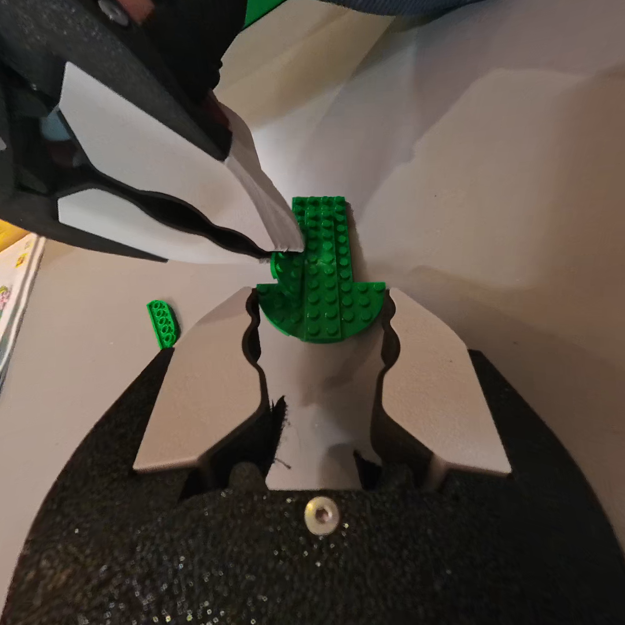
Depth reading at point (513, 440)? I'd say 6.5 centimeters.
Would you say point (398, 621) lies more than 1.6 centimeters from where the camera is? yes
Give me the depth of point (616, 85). 13.5 centimeters, roughly.
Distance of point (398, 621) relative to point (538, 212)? About 15.5 centimeters.
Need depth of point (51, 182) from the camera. That's 10.4 centimeters.
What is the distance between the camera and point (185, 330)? 20.3 centimeters or so.
